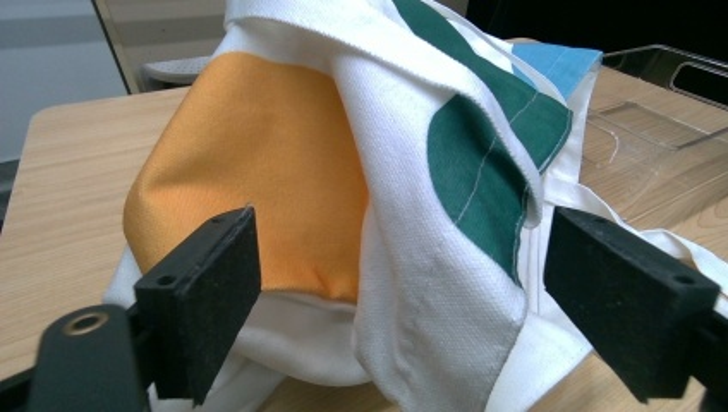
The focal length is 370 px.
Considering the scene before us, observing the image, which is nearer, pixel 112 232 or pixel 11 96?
pixel 112 232

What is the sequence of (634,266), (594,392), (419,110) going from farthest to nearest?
(594,392), (419,110), (634,266)

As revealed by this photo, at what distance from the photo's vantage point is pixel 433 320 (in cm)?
10.1

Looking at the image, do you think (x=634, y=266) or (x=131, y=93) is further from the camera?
(x=131, y=93)

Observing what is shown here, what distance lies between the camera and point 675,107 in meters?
0.505

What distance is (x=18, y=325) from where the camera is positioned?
219 millimetres

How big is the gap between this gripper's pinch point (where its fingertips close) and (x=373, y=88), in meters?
0.045

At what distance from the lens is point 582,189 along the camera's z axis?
0.297m

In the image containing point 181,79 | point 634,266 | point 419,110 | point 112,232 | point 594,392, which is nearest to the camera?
point 634,266

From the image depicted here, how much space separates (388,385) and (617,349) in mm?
68

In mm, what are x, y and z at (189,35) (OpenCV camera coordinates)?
(-609, -596, 1286)

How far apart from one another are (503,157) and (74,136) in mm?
435

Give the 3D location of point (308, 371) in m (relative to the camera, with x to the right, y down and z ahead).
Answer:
(-0.025, 0.073, 0.163)

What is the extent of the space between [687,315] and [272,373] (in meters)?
0.174

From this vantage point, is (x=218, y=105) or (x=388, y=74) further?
(x=218, y=105)

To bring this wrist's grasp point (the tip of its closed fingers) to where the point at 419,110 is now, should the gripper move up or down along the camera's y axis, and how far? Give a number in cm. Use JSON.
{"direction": "up", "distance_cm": 3.7}

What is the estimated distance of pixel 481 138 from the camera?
0.403ft

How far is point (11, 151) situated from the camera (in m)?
1.196

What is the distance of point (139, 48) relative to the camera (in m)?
1.238

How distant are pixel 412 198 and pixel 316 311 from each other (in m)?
0.085

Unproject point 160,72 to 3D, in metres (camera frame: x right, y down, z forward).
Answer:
(-0.941, -0.615, 1.704)

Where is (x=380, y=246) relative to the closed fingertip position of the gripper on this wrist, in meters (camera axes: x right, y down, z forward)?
(-0.005, 0.005, 0.006)

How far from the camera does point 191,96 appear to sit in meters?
0.141

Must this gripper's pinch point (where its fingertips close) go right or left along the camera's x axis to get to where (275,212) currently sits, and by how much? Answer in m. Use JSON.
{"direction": "left", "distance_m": 0.047}

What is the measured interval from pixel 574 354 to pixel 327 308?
10.7 cm

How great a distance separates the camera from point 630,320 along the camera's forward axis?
2.80 inches

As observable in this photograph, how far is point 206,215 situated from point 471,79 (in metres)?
0.103
